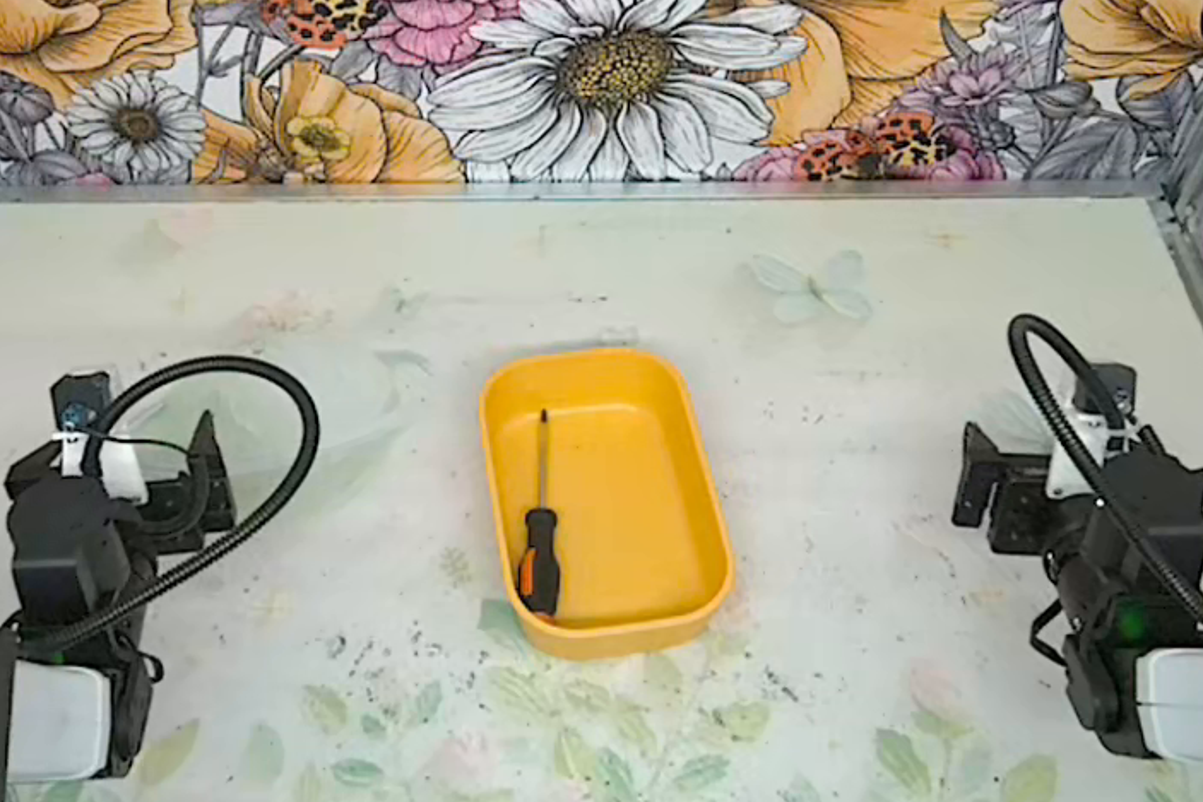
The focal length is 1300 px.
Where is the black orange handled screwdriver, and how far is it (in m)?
(539, 587), 0.958 m
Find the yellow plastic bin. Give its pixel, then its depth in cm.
(613, 443), 105.6 cm
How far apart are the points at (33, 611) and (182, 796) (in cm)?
22.9
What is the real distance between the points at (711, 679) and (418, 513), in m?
0.26
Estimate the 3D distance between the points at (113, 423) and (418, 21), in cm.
49.3
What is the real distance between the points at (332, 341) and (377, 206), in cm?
17.2
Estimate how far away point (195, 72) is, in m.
1.18
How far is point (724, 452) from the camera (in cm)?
105.3
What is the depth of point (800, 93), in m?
1.20
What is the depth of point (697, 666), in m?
0.94
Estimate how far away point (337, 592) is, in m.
0.97
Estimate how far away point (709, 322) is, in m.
1.15
